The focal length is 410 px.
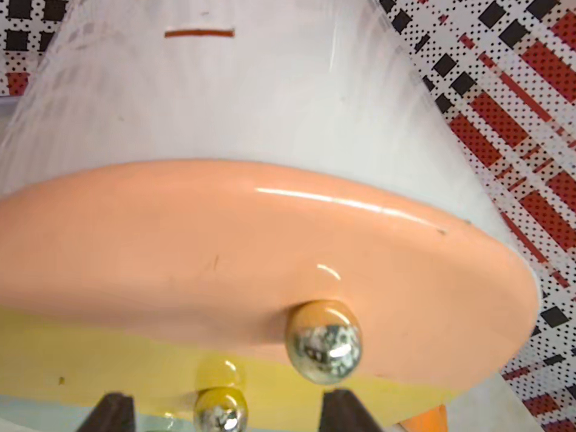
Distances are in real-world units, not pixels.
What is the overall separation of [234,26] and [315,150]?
5.9cm

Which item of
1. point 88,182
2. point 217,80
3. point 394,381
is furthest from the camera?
point 394,381

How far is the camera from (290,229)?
9.4cm

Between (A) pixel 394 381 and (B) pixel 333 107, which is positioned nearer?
(B) pixel 333 107

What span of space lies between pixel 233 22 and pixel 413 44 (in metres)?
0.47

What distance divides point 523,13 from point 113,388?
52.4 cm

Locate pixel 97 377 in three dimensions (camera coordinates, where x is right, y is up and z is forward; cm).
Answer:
(-5.7, -4.5, 11.9)

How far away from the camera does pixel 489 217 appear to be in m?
0.13

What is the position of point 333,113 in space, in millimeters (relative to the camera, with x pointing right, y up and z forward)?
(12, 27, 114)

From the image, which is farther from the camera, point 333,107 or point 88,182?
point 333,107

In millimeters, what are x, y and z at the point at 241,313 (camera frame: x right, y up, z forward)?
(-13, -24, 109)

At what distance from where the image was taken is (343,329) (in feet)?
0.34

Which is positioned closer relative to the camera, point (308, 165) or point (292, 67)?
point (308, 165)

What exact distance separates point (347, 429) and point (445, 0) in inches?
21.09

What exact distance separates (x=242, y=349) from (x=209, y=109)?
0.06 metres

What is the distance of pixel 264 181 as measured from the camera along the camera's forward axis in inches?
3.53

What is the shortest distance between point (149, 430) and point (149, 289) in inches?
3.05

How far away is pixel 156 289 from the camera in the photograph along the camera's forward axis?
0.325 feet

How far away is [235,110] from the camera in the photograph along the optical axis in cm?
10.2

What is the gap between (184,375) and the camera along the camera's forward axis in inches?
4.92

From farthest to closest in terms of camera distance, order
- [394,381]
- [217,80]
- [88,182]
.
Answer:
1. [394,381]
2. [217,80]
3. [88,182]

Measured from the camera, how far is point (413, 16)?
0.53m

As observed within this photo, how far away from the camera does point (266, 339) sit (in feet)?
0.39
